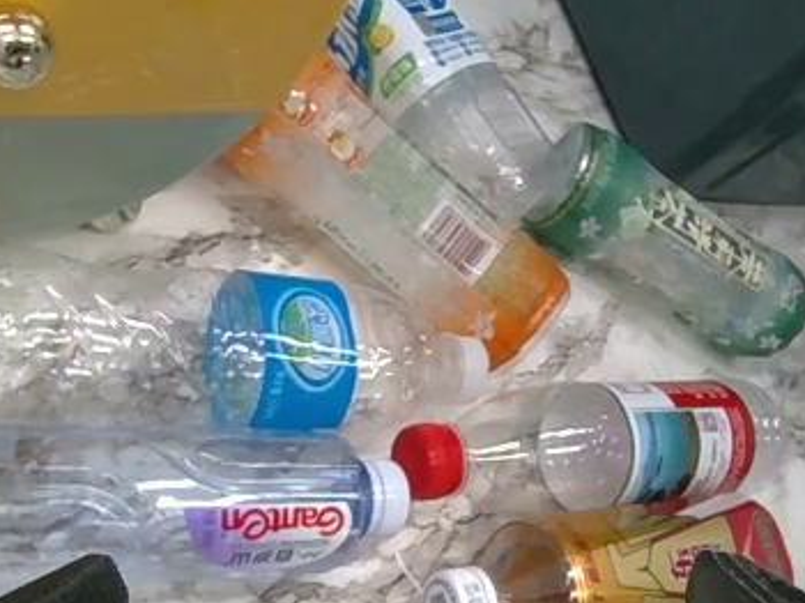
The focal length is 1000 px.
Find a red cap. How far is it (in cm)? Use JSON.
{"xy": [431, 456], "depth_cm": 40.9}
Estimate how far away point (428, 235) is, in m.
0.444
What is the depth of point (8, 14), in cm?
26.0
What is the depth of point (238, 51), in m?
0.324
